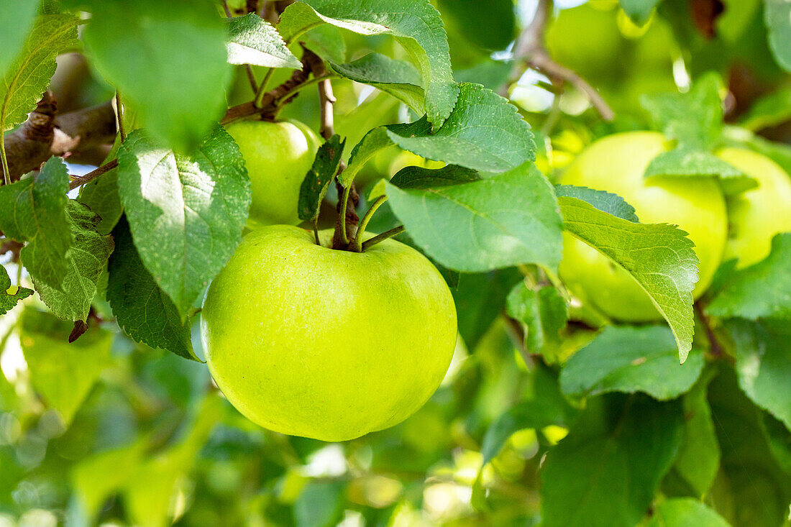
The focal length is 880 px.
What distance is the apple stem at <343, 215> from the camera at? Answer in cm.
Around 27.9 cm
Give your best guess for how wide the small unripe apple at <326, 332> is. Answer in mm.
Around 76 mm
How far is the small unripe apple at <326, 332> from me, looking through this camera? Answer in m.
Around 0.253 m
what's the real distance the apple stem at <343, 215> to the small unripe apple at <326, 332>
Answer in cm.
Around 4.4 cm
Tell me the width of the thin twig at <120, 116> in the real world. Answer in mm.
Around 2 mm
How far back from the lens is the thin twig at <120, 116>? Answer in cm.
Around 26.8 cm
